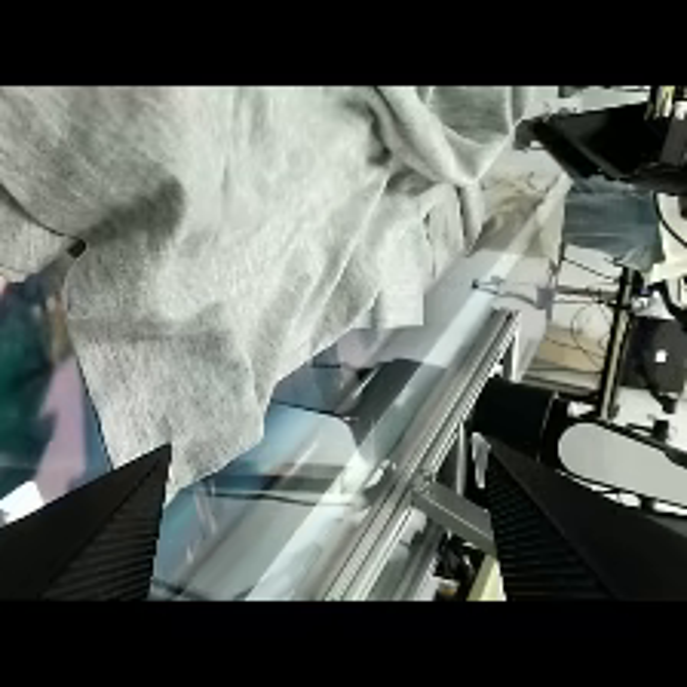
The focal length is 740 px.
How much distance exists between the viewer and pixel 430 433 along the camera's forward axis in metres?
0.670

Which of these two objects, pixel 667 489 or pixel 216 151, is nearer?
pixel 216 151

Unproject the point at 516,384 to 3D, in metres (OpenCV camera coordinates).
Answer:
(0.202, 0.031, 0.756)

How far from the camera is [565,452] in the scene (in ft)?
2.279

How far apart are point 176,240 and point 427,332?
0.444m

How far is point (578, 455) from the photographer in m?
0.691

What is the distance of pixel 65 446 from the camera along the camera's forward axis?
0.270 meters

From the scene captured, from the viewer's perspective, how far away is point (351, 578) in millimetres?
544

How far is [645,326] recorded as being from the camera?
118.30 inches

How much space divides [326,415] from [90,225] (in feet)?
1.019

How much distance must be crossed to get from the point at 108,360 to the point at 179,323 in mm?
31

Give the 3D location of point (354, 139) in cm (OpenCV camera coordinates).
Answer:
(1.8, -11.2, 38.2)

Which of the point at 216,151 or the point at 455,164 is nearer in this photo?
the point at 216,151

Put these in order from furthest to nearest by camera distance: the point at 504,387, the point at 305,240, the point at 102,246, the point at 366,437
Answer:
the point at 504,387, the point at 366,437, the point at 305,240, the point at 102,246

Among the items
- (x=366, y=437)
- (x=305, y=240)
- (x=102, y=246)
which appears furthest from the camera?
(x=366, y=437)

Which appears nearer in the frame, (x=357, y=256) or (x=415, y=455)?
(x=357, y=256)

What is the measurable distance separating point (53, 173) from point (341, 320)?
0.234 m

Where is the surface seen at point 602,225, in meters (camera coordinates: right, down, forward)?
(0.822, -0.377, 2.140)

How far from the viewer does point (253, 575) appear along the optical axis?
1.373 ft

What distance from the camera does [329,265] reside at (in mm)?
390

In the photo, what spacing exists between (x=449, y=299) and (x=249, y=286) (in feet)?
1.247

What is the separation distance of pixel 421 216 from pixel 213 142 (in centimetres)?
28.0

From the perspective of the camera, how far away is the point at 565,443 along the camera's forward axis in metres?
0.696
